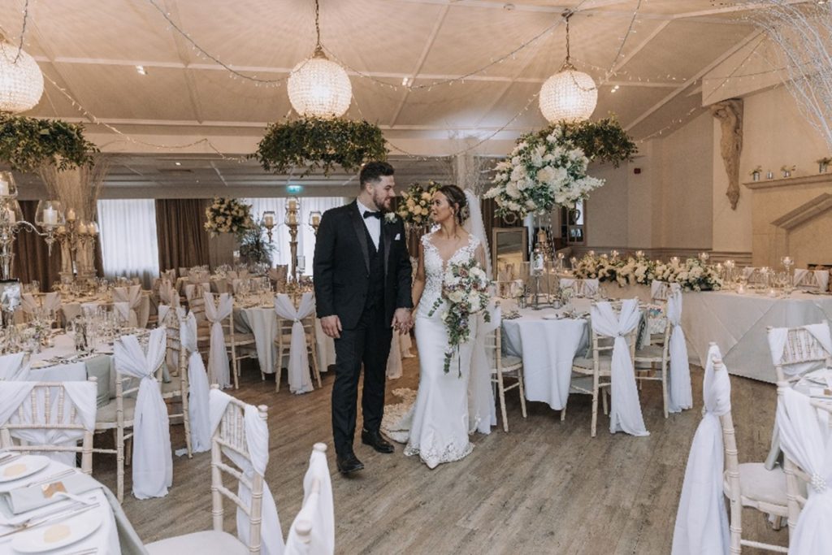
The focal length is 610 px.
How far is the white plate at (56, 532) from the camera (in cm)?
150.9
